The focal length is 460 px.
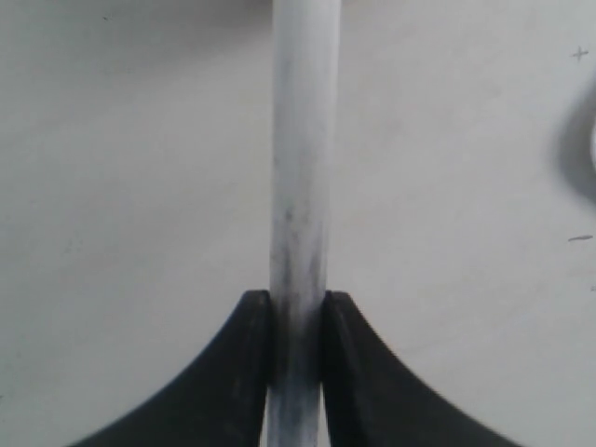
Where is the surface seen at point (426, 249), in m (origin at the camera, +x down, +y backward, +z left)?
(0.028, -0.281, -0.080)

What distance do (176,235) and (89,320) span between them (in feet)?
0.26

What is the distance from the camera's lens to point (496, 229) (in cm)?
27.8

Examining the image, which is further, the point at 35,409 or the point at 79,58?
the point at 35,409

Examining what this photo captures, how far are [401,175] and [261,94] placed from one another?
3.84 inches

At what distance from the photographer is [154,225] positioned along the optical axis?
0.29 meters

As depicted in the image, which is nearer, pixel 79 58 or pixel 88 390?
pixel 79 58

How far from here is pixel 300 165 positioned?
97 millimetres

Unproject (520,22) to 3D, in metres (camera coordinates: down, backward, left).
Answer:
(-0.103, -0.264, -0.128)

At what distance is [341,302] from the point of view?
0.11 m

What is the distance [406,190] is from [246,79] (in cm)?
11.7

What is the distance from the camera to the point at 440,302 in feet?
0.94

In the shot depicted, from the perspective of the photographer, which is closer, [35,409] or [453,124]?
[453,124]

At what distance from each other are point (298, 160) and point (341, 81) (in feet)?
0.62

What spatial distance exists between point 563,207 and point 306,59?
0.24 meters

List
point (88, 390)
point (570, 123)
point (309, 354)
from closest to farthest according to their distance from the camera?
point (309, 354) → point (570, 123) → point (88, 390)

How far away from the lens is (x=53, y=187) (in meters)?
0.29

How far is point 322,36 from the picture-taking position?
96 millimetres

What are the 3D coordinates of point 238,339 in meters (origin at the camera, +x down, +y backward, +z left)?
(0.027, -0.090, 0.011)

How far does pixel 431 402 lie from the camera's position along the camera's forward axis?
0.07 m

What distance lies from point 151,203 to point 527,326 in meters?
0.24

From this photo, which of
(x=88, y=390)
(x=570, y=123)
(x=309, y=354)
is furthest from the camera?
(x=88, y=390)

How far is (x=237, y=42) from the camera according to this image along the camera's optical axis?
0.27 meters
